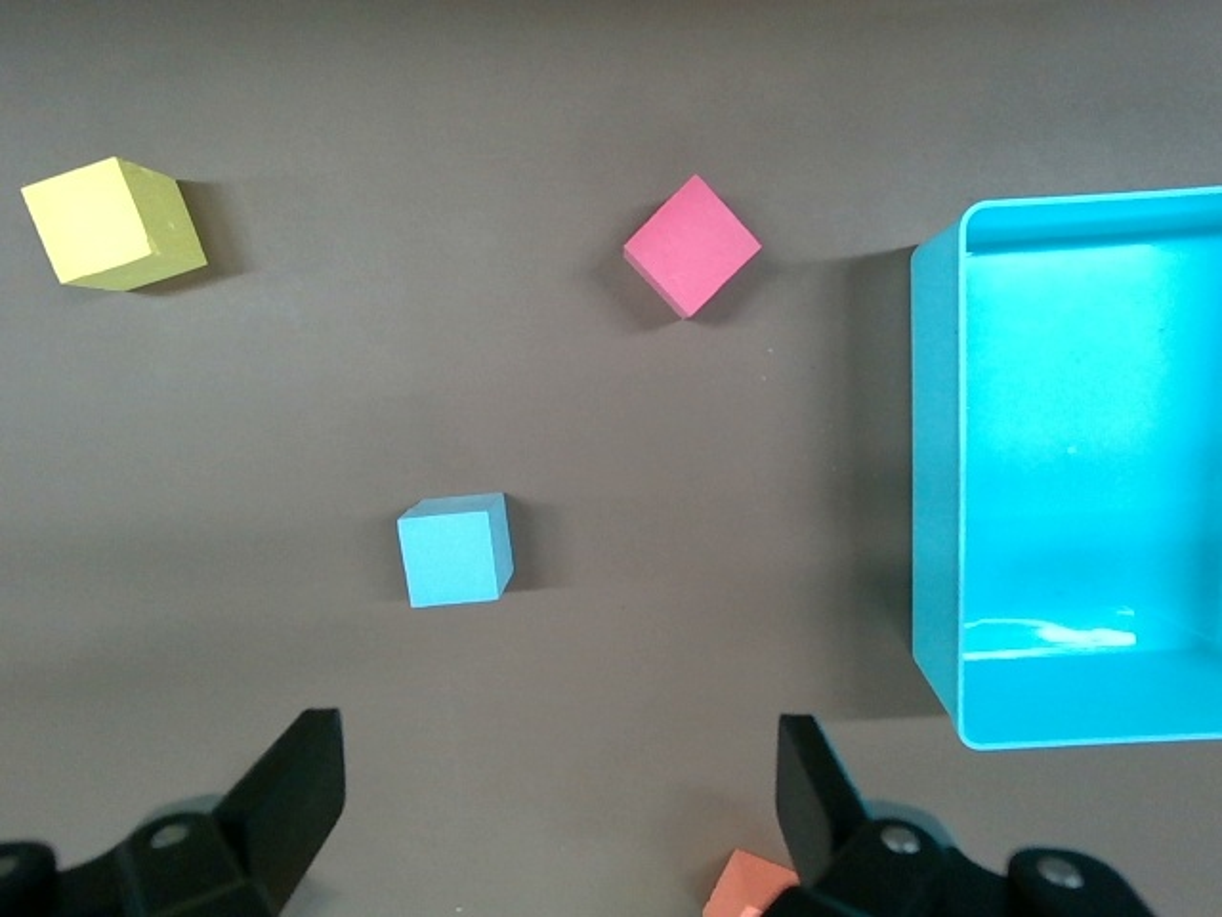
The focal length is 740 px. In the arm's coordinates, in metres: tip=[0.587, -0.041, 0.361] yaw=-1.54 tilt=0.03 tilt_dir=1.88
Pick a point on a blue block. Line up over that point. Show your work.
Blue block: pixel (455, 545)
Spot straight below the gripper: (611, 481)
Error right in the picture ≈ -0.098 m
Error up in the picture ≈ -0.030 m
Picture right, in the arm's axes = (cos(yaw), sin(yaw)) = (cos(-1.54), sin(-1.54)) = (0.031, -1.000)
Picture up, in the arm's axes = (-sin(yaw), cos(yaw)) = (1.000, 0.031)
Move = error right × picture right + error up × picture up = -0.098 × (0.031, -1.000) + (-0.030) × (1.000, 0.031) = (-0.033, 0.097) m
New position = tip + move = (0.587, -0.041) + (-0.033, 0.097) = (0.554, 0.056) m
Distance to move = √((-0.033)² + 0.097²) = 0.102 m
Lined up before moving (within 0.02 m)? 0.102 ≥ 0.02, so no
